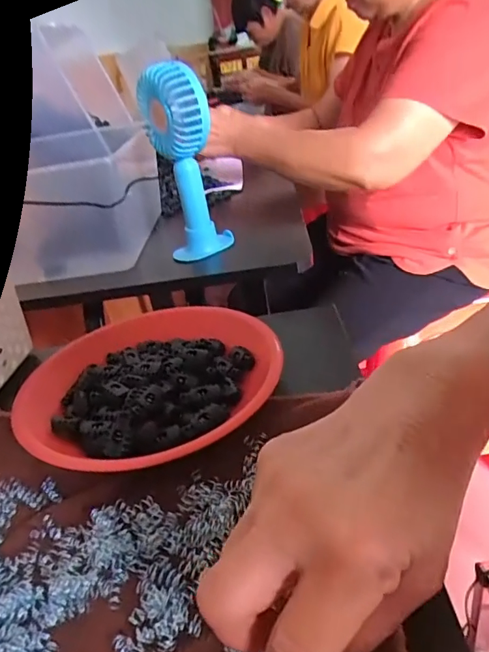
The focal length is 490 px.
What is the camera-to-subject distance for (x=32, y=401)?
0.347m

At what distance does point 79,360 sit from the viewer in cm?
40.6

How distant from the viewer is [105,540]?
10.30 inches

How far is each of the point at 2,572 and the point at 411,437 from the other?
22.1cm

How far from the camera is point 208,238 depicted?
63.7 centimetres

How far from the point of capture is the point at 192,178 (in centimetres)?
59.3

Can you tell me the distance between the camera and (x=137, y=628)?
0.726ft

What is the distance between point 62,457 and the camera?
0.967ft

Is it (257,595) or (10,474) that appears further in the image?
(10,474)

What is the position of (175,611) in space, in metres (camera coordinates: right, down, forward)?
(-0.032, 0.131, 0.223)

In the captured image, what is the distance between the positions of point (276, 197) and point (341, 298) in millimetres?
221

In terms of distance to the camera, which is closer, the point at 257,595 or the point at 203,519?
the point at 257,595

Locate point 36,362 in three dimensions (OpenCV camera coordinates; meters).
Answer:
(-0.203, 0.035, 0.475)

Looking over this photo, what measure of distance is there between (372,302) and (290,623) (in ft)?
2.518

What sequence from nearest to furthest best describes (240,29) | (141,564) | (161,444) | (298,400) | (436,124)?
(141,564) < (161,444) < (298,400) < (436,124) < (240,29)

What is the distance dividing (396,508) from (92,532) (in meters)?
0.173

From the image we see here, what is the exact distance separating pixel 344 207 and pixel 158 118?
1.591ft

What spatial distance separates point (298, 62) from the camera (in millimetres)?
1556

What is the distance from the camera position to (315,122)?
1.127 meters

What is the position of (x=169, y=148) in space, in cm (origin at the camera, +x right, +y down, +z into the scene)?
(-8.9, -21.1, 57.7)

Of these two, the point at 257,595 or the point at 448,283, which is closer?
the point at 257,595

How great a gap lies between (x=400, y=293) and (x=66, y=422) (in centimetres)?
68.6

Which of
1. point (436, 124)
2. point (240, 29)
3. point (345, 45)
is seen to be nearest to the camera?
point (436, 124)
